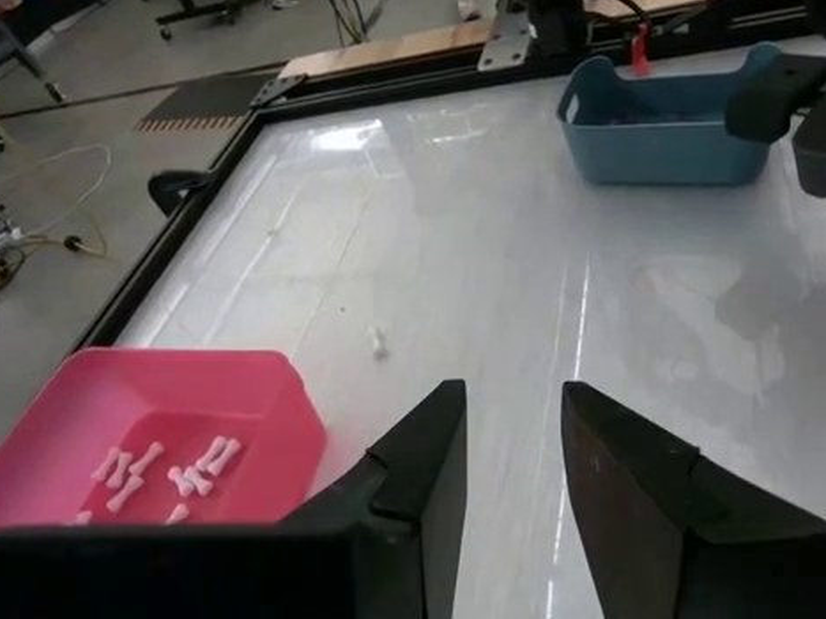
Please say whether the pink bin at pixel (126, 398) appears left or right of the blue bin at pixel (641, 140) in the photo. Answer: Left
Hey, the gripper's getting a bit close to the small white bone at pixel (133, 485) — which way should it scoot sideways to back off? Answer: Right
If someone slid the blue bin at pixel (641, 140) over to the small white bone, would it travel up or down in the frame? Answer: Down
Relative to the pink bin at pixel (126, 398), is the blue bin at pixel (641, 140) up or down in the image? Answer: Up
